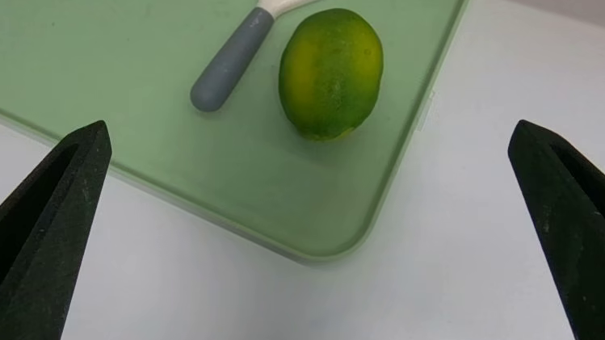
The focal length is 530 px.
[INFO] nearer the camera, the green fruit or the pale green tray: green fruit
[INFO] the green fruit real width (centimetres): 6
